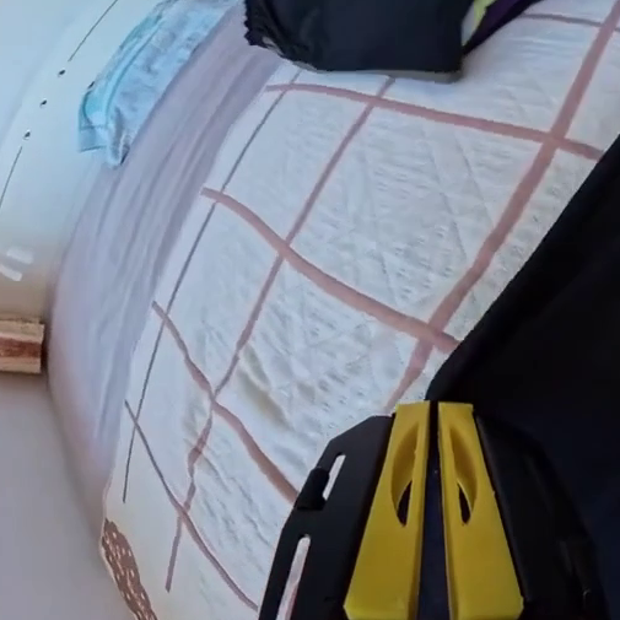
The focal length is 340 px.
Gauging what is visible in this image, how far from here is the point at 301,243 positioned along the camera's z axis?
434mm

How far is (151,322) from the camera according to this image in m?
0.69

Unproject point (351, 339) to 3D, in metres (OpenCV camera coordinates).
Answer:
(0.042, 0.029, 0.348)

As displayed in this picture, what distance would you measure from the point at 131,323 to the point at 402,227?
0.66 m

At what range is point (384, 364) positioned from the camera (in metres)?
0.32

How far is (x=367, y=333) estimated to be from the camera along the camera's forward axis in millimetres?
336

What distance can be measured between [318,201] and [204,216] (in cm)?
28.0

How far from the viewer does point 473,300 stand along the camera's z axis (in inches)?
10.81

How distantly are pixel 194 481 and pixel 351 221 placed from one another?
0.43m

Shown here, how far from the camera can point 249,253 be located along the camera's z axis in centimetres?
50.0

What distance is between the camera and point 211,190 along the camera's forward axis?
64.0 centimetres

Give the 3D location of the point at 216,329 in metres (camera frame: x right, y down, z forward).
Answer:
(-0.137, 0.024, 0.512)

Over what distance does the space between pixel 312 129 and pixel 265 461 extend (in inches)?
17.86

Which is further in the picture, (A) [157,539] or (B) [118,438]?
(B) [118,438]

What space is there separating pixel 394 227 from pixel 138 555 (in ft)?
2.71

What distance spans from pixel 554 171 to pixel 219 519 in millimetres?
584

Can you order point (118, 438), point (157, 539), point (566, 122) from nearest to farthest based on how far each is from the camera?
point (566, 122), point (157, 539), point (118, 438)

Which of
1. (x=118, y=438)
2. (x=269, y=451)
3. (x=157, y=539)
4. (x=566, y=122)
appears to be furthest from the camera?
(x=118, y=438)

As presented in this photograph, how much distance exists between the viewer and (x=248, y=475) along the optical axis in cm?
40.7

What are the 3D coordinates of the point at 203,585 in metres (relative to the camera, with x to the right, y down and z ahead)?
(-0.212, 0.420, 0.445)

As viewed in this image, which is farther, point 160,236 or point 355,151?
point 160,236

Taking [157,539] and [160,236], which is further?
[160,236]

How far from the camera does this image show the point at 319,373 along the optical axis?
364 mm
